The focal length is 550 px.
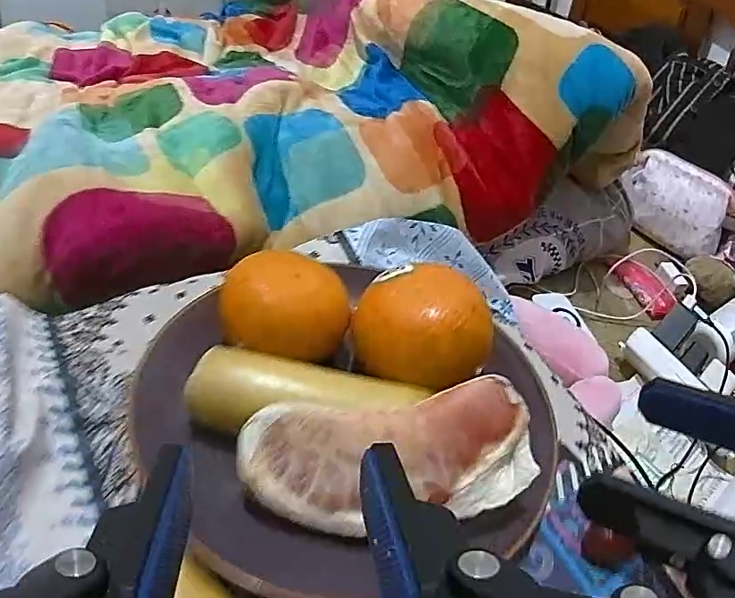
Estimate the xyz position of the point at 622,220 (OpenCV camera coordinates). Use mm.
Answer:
(385, -118, 753)

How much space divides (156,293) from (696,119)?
99.9cm

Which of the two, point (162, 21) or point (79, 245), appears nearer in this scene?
point (79, 245)

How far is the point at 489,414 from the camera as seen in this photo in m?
0.205

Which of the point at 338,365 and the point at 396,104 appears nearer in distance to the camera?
the point at 338,365

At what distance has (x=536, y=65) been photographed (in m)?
0.565

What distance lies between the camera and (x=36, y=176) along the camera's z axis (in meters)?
0.366

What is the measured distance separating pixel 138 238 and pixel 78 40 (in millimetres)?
663

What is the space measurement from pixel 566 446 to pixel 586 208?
0.519 m

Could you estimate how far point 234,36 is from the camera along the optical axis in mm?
899

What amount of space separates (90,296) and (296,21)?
683 millimetres

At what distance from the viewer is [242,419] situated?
0.217m

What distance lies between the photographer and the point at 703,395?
0.554ft

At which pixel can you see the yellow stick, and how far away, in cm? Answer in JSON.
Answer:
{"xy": [296, 384], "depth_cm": 21.9}

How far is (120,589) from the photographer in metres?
0.068

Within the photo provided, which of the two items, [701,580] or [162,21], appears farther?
[162,21]

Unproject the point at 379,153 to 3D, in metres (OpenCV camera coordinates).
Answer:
(0.014, -0.149, 0.550)

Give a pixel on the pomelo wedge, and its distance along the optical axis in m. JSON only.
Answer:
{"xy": [330, 455], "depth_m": 0.196}

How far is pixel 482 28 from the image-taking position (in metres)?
0.605

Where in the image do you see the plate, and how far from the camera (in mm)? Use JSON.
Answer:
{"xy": [171, 370], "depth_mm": 244}
